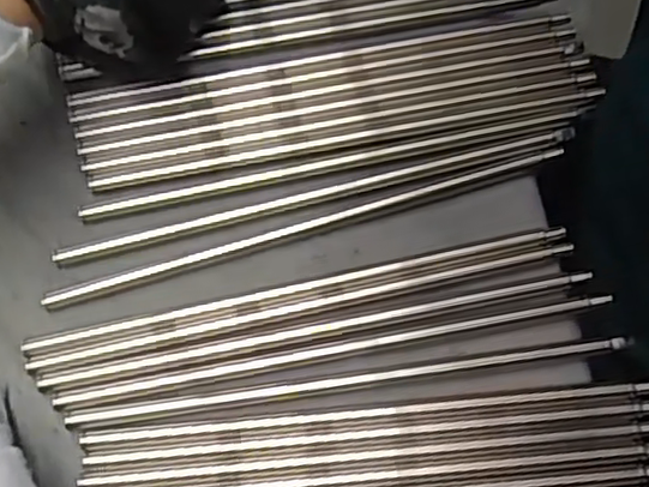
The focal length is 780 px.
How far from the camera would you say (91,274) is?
32.4 cm

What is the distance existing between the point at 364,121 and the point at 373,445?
0.449 feet

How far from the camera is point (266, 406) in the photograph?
308 millimetres

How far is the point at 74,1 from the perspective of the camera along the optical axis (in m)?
0.262

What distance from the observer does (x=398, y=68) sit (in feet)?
1.130

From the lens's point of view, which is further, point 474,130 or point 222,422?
point 474,130

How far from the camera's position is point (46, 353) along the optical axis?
314mm

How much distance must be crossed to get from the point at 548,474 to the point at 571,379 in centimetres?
3.8

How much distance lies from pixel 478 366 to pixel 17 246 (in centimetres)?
19.6

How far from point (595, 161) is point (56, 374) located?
0.780 feet

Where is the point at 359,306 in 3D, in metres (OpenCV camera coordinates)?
(0.014, 0.026, 0.317)

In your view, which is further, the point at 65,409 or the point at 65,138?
the point at 65,138

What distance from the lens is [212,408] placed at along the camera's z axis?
307mm

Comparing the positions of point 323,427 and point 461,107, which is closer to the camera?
point 323,427

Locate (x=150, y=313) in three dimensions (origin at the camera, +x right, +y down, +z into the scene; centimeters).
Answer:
(-7.1, 2.9, 31.8)

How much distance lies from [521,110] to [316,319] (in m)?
0.129

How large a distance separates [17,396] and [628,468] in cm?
24.2

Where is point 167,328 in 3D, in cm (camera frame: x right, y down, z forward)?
(-6.4, 3.4, 31.6)

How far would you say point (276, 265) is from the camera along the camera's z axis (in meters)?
0.324

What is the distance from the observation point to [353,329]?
0.315 m

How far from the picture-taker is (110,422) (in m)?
0.307
